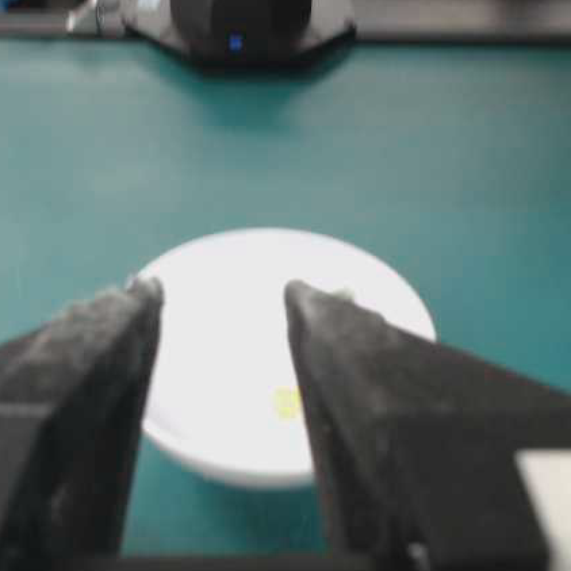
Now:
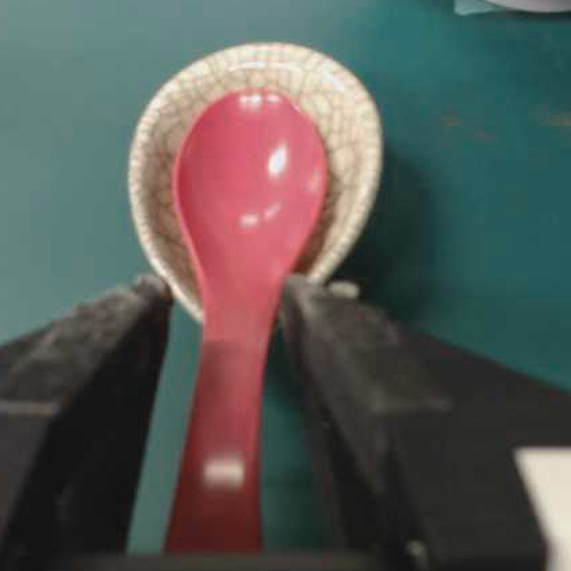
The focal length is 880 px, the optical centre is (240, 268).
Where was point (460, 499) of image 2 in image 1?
on the gripper
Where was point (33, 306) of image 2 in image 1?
out of view
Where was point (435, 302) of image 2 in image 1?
out of view
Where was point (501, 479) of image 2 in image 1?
on the gripper
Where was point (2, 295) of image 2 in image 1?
out of view
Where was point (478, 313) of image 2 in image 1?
out of view
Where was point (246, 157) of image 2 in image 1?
out of view
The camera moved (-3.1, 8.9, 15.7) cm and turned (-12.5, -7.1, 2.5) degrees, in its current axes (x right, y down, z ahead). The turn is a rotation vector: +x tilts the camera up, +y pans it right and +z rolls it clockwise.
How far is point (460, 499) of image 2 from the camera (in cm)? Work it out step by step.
Same point in image 1: it moves with the camera, so can't triangulate
Depth: about 7.6 cm
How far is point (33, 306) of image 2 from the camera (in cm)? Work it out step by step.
Same point in image 1: out of view, so can't triangulate
Depth: about 22.9 cm
